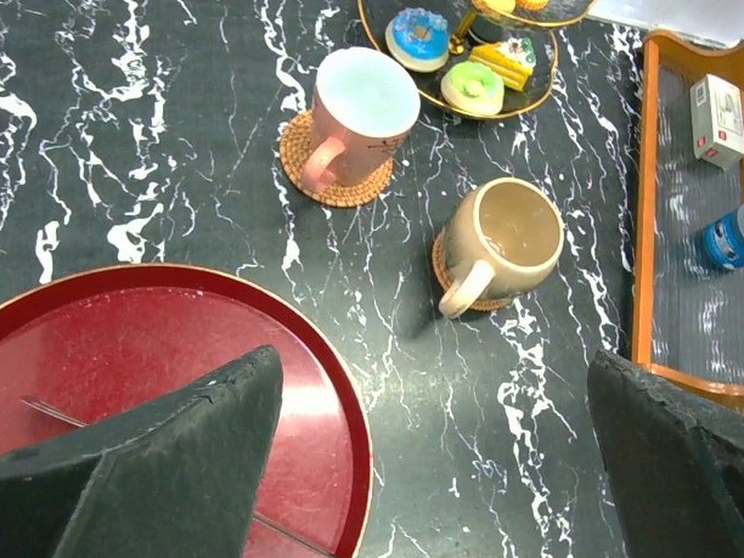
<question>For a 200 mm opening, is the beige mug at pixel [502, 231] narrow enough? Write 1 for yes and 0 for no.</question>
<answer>1</answer>
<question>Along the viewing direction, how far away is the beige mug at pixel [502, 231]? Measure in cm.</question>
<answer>49.7 cm</answer>
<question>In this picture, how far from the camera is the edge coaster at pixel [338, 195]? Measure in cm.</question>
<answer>48.5 cm</answer>
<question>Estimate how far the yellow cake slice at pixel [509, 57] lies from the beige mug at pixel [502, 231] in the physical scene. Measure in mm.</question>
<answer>221 mm</answer>
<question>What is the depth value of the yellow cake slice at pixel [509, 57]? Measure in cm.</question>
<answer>58.0 cm</answer>
